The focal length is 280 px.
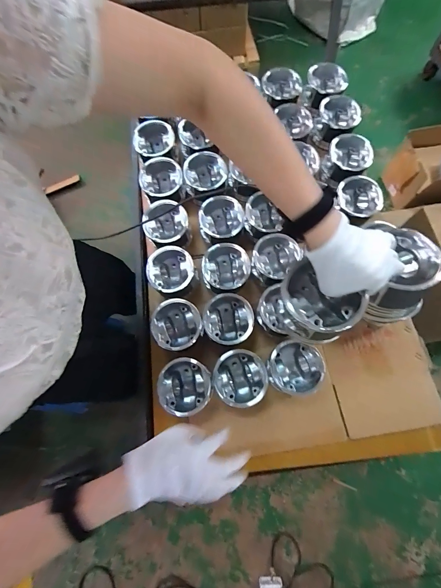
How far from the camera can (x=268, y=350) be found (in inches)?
25.82

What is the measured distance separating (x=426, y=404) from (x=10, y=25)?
2.799ft

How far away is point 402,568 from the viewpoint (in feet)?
3.787

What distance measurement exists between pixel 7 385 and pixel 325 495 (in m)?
1.490

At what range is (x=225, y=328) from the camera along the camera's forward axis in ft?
2.173

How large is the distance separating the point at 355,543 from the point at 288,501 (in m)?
0.307

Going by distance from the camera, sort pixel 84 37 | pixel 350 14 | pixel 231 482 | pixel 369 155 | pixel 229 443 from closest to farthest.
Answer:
pixel 84 37
pixel 231 482
pixel 229 443
pixel 369 155
pixel 350 14

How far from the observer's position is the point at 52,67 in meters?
0.183

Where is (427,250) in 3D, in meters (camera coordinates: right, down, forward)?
(0.297, -0.063, 0.394)

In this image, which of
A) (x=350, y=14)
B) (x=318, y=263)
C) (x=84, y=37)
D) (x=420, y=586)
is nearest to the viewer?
(x=84, y=37)

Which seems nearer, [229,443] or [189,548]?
[229,443]

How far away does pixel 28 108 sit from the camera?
206 mm

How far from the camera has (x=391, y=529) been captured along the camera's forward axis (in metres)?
1.261

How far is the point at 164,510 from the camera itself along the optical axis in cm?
122.0

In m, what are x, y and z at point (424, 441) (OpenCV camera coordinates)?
(0.448, 0.323, 0.605)

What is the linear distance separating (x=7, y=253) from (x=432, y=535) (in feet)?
5.895

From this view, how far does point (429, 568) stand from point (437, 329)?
3.354ft

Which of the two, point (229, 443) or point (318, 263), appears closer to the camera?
point (318, 263)

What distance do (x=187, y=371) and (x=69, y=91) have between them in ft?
1.803

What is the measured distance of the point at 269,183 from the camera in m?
0.320

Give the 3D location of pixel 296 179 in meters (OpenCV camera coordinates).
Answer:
(0.085, -0.126, 0.305)

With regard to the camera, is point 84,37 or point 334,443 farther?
point 334,443

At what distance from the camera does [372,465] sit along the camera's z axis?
4.209 feet
